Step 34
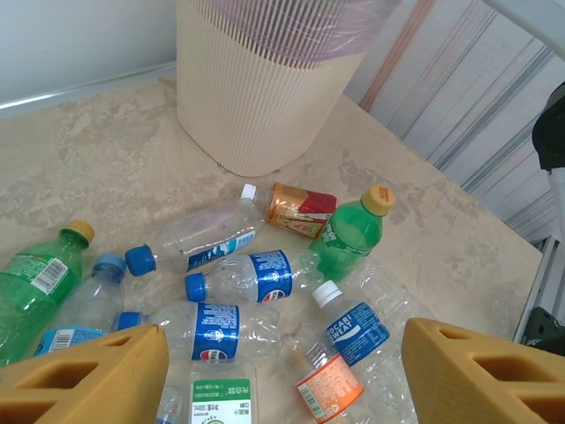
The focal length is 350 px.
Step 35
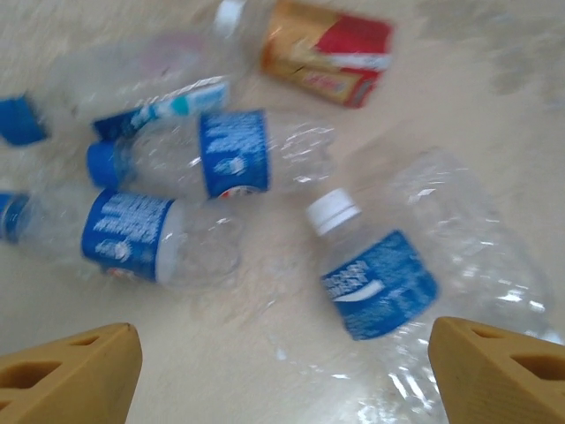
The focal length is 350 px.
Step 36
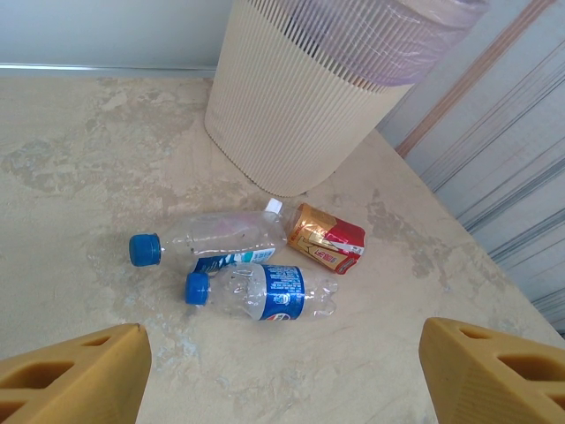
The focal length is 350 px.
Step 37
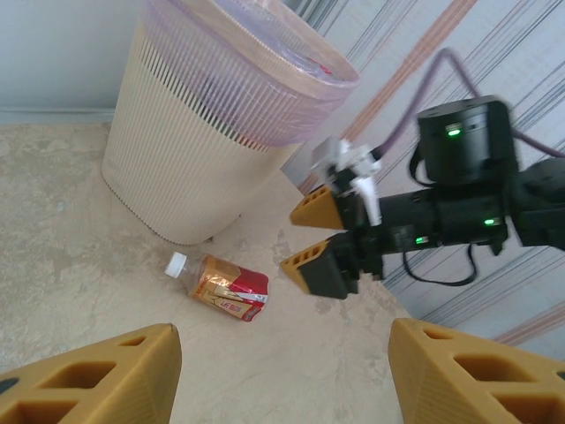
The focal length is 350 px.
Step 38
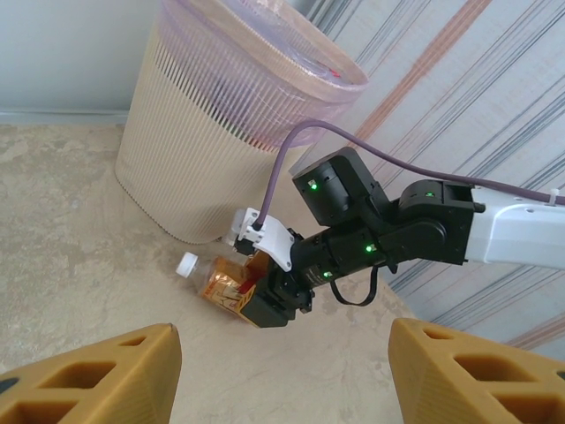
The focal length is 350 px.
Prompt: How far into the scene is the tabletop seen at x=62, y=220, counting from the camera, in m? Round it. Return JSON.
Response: {"answer_m": 0.42}

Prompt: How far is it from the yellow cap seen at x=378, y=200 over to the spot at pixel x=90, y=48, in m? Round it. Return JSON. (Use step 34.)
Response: {"answer_m": 0.55}

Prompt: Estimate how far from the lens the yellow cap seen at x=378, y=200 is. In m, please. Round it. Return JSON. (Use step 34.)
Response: {"answer_m": 0.35}

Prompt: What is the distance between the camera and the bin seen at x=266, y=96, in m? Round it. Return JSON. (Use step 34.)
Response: {"answer_m": 0.41}

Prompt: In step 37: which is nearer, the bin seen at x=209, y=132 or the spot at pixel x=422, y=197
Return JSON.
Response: {"answer": "spot at pixel x=422, y=197"}

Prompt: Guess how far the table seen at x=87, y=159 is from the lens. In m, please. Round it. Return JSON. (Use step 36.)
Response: {"answer_m": 0.40}

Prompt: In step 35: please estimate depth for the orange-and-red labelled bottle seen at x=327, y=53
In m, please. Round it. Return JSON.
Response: {"answer_m": 0.24}

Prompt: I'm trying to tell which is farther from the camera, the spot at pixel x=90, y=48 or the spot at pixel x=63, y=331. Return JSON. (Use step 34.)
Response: {"answer": "spot at pixel x=90, y=48"}

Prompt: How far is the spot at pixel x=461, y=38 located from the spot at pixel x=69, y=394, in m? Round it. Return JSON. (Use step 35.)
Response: {"answer_m": 0.40}

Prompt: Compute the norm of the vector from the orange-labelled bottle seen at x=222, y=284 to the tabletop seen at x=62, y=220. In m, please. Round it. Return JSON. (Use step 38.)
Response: {"answer_m": 0.21}

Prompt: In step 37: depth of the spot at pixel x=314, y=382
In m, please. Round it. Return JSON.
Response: {"answer_m": 0.47}

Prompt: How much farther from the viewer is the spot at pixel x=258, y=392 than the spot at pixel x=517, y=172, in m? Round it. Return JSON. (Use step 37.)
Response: {"answer_m": 0.14}

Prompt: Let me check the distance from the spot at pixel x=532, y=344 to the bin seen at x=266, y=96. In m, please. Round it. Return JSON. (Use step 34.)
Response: {"answer_m": 0.50}

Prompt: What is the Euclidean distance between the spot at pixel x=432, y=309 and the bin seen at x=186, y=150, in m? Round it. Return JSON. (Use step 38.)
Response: {"answer_m": 0.63}

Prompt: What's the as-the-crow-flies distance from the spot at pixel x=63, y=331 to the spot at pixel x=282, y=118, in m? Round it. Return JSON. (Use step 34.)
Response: {"answer_m": 0.33}

